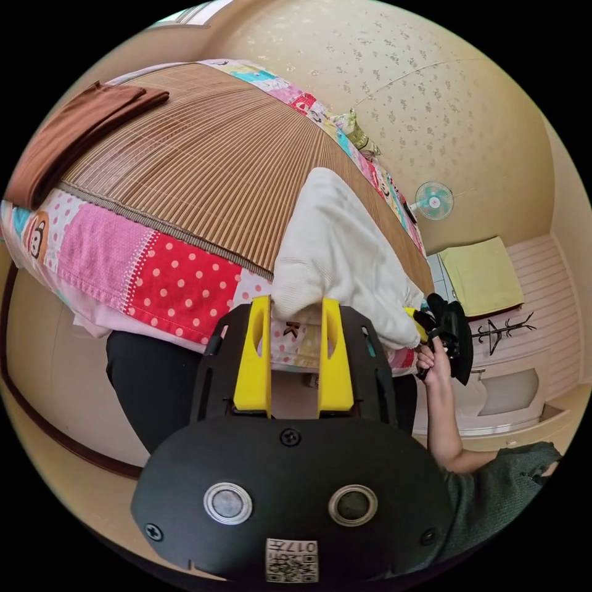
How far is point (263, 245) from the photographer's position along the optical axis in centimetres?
26.0

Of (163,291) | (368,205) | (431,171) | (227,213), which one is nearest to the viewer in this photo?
(163,291)

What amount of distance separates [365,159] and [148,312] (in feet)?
5.424

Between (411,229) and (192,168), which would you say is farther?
(411,229)

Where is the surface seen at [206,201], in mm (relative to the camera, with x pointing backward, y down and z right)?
(-212, -149, -138)

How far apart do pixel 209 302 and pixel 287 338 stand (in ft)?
0.408

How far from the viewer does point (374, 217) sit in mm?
678

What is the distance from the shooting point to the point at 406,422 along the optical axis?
48.3 centimetres

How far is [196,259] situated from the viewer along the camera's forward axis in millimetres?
192

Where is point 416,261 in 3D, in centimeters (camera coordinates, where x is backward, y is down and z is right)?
(-102.9, -28.1, 81.6)

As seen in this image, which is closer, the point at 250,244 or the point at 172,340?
the point at 172,340

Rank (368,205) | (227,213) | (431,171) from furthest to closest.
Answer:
(431,171), (368,205), (227,213)

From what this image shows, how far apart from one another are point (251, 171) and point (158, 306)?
11.82 inches

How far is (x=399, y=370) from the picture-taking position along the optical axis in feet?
1.832

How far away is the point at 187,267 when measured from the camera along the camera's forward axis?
183 mm

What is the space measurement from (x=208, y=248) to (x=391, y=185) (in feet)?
6.191

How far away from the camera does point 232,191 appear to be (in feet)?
0.805

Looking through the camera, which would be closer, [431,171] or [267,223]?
[267,223]

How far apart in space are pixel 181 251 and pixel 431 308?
103.4 cm

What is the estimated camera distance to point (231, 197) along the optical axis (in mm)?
241

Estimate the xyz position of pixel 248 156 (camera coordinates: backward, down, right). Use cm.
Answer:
(-28.5, -31.2, -10.7)

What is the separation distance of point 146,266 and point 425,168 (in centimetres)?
225.9

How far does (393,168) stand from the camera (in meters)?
1.313
